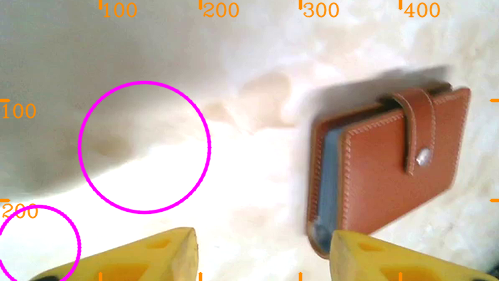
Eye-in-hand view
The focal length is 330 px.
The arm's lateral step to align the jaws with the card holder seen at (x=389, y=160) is 6 cm to the right.
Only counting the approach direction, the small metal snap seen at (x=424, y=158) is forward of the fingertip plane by 7 cm.
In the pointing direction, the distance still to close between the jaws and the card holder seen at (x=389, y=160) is 6 cm.
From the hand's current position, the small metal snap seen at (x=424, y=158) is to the right.
